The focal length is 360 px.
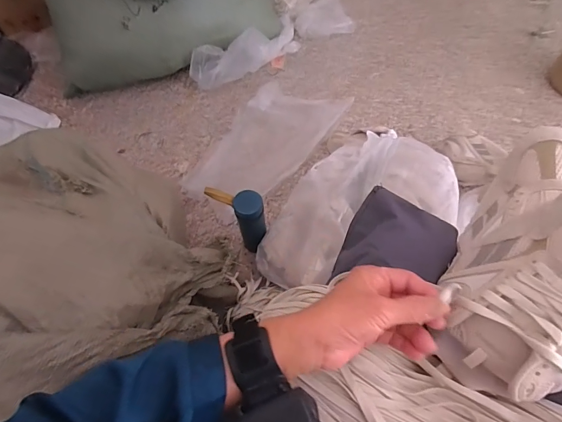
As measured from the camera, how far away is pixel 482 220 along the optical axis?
15.12 inches

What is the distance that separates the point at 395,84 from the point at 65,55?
3.263 ft

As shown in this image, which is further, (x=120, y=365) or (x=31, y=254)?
(x=31, y=254)

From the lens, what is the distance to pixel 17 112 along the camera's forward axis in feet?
3.337

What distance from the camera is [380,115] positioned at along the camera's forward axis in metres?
1.117

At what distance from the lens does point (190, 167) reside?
1021 mm

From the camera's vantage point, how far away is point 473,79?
117.9cm

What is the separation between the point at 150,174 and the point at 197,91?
52.9 centimetres

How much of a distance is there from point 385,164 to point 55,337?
626 millimetres

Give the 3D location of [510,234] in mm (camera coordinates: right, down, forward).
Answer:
(211, 21, 321)

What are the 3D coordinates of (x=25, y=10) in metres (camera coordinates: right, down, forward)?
(-0.834, -0.656, 1.196)

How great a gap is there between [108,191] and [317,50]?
2.971ft

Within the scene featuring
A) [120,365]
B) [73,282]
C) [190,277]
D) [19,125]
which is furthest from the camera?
[19,125]

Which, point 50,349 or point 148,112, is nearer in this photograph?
point 50,349

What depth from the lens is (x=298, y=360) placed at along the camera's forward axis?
0.289 meters

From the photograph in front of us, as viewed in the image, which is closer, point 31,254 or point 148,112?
point 31,254

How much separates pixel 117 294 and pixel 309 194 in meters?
0.435

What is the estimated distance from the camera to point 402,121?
1.096 metres

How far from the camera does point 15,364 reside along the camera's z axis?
40.7 cm

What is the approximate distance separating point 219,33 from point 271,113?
30.5cm

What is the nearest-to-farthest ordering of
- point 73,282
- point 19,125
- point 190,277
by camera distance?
1. point 73,282
2. point 190,277
3. point 19,125

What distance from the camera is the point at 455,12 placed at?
135.7 centimetres

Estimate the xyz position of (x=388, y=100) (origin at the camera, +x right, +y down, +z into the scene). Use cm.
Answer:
(34.6, -35.5, 114.1)
